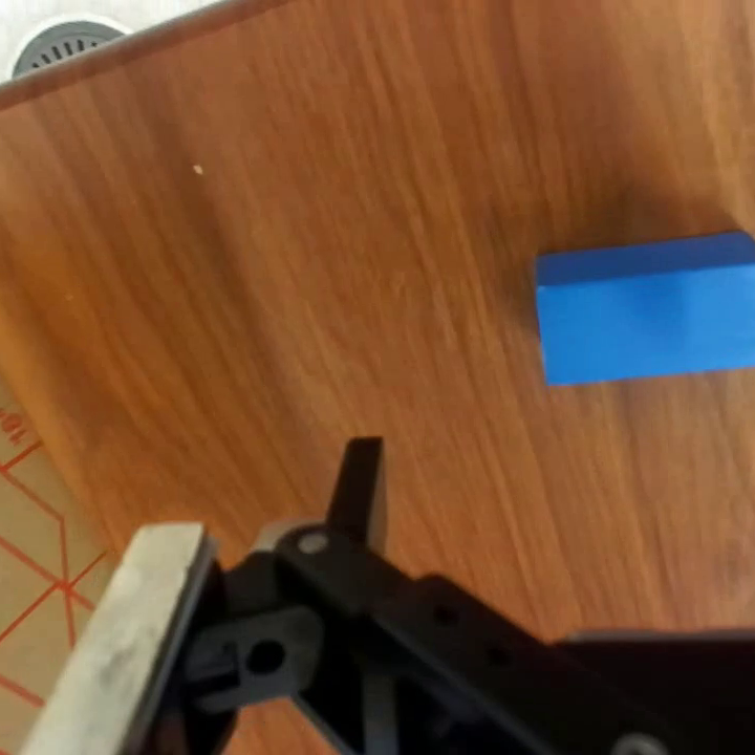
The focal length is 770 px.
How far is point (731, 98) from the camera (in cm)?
20.2
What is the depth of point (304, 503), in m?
0.270
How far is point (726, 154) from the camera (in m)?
0.208
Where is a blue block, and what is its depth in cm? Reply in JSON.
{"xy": [650, 307], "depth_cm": 19.5}
